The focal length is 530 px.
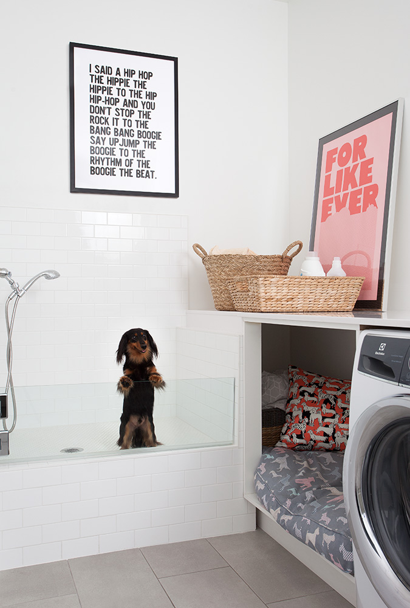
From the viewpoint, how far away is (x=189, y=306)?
9.93ft

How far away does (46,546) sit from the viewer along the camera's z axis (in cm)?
200

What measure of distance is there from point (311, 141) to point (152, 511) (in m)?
2.10

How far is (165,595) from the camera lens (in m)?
1.78

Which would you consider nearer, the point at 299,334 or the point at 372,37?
the point at 372,37

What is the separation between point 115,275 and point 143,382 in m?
0.86

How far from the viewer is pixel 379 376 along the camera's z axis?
50.3 inches

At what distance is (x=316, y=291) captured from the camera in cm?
211

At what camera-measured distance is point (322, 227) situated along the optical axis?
271cm

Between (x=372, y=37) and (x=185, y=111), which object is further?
(x=185, y=111)

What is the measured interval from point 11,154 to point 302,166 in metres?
1.60

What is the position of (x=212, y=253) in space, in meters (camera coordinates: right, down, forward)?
(0.04, -0.26, 2.70)

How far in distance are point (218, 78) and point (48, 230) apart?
1.34 m

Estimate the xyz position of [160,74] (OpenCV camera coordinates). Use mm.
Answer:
(-252, -1283, 2939)

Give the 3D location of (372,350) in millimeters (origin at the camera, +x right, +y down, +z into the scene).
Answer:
(423, 118, 1331)

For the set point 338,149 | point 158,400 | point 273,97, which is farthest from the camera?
point 273,97

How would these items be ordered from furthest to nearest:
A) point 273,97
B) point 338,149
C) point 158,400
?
point 273,97 → point 338,149 → point 158,400

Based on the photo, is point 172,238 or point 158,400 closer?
point 158,400

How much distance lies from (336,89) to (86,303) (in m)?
1.71

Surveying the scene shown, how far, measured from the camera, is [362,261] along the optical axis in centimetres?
235

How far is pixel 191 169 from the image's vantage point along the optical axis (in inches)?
119

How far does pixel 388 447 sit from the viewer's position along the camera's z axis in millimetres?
1310

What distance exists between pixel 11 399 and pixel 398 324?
1.40 m
